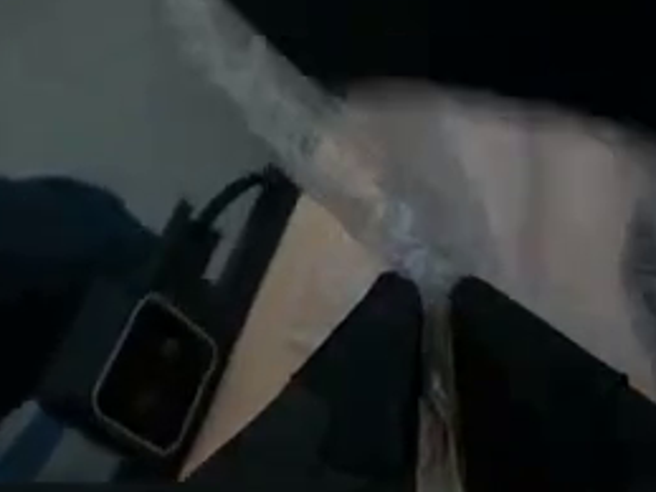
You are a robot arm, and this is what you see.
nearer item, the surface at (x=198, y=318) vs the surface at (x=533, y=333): the surface at (x=533, y=333)
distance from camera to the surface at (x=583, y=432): 6.6 centimeters
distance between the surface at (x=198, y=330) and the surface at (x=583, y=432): 24.3 centimeters
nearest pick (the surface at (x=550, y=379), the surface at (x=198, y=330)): the surface at (x=550, y=379)
